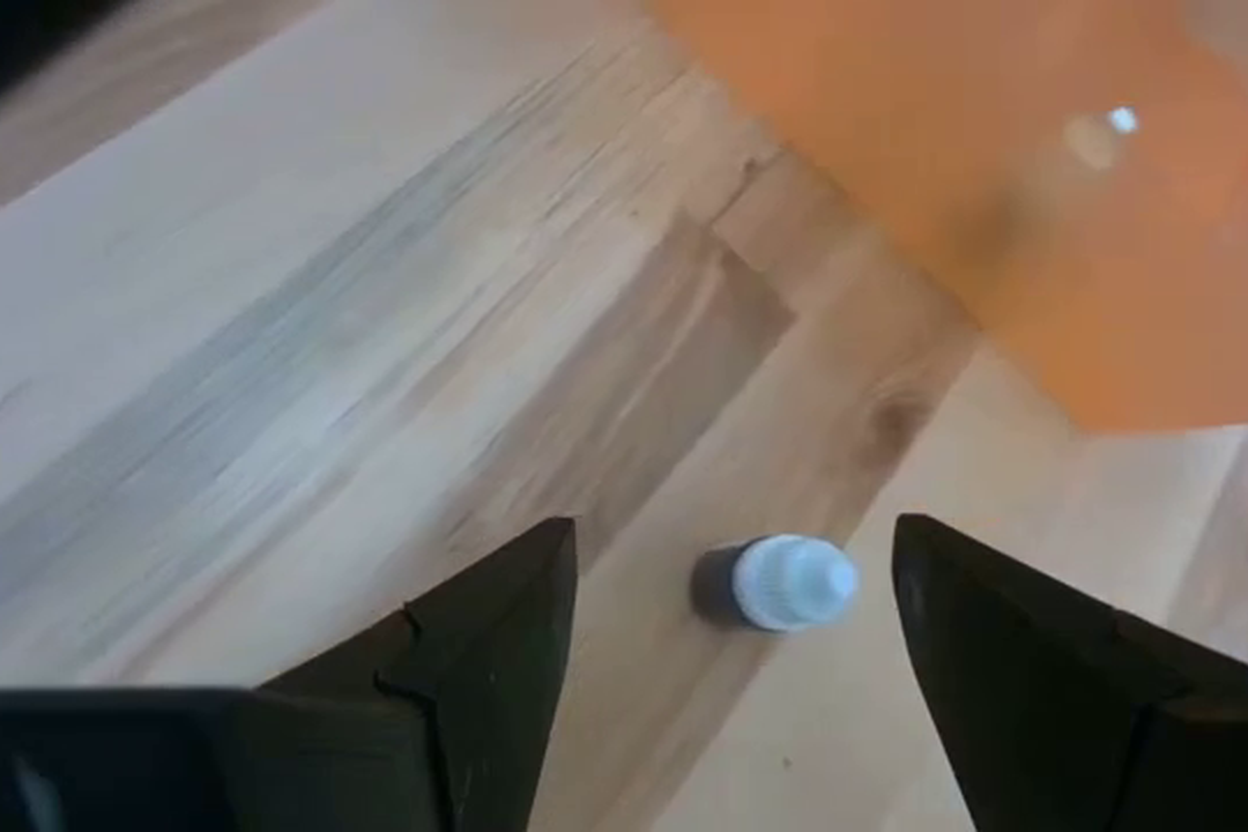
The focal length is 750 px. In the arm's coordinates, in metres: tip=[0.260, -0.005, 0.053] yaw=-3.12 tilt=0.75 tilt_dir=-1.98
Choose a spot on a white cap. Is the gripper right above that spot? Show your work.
White cap: pixel (793, 569)
Spot straight below the gripper: (625, 591)
Offset right in the image ≈ 0.018 m
Offset up in the image ≈ 0.000 m
Image right, in the arm's axes = (cos(yaw), sin(yaw)) = (cos(-3.12), sin(-3.12)) = (-1.000, -0.022)
Image up, in the arm's axes = (-sin(yaw), cos(yaw)) = (0.022, -1.000)
Move = offset right × image right + offset up × image up = 0.018 × (-1.000, -0.022) + 0.000 × (0.022, -1.000) = (-0.018, 0.000) m
New position = tip + move = (0.260, -0.005) + (-0.018, 0.000) = (0.242, -0.005) m
Length of the move = √((-0.018)² + 0.000²) = 0.018 m
Lined up (within 0.02 m)? 0.018 < 0.02, so yes
